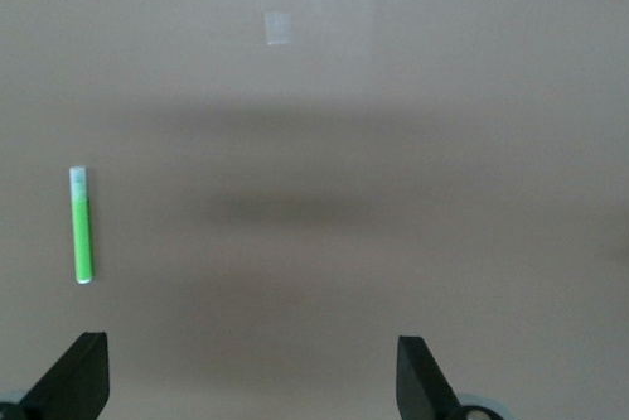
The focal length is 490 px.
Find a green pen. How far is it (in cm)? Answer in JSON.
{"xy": [83, 259], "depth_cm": 53.9}
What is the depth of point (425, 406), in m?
0.12
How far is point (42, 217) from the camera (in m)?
0.53
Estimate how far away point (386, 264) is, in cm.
53.2
